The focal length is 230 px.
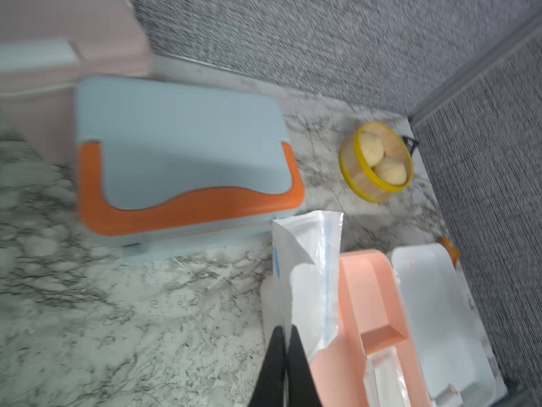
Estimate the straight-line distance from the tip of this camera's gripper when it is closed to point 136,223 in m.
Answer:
0.15

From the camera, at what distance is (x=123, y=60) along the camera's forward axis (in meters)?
0.25

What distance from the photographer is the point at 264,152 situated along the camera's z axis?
0.26 meters

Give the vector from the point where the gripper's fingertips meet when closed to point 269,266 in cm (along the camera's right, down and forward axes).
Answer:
(-0.6, 4.5, 27.8)

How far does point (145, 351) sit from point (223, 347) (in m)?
0.09

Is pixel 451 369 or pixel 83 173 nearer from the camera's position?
pixel 83 173

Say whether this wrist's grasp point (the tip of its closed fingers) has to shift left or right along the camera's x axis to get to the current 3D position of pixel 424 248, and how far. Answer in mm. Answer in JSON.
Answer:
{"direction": "right", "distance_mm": 264}

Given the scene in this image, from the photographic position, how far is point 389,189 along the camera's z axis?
45.8 cm

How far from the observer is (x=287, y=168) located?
0.26m

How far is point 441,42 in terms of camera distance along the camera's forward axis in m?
0.55

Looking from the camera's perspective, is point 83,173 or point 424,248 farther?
point 424,248

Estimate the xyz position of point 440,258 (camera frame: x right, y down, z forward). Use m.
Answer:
(0.300, 0.090, 0.387)

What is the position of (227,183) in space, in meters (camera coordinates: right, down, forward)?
(-0.043, -0.018, 0.228)

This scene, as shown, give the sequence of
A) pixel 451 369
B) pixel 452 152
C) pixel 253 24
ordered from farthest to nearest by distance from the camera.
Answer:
pixel 452 152 > pixel 253 24 > pixel 451 369

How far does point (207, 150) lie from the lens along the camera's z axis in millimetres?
231

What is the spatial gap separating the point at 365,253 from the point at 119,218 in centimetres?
27.5

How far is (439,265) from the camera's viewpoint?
0.39m

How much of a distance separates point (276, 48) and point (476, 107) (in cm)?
55.0

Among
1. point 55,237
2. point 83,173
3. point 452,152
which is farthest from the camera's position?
point 452,152

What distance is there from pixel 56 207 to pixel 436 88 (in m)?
0.92

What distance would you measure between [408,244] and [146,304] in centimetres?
51.6

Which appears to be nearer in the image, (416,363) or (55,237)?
(416,363)

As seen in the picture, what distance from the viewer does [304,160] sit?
1.561 feet

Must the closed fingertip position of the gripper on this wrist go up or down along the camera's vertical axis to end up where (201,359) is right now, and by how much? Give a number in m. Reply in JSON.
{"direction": "down", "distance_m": 0.139}

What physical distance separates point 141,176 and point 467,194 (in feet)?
2.51

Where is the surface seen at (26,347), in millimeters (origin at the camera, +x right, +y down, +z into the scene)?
(-259, 143, 248)

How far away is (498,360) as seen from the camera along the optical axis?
0.54 meters
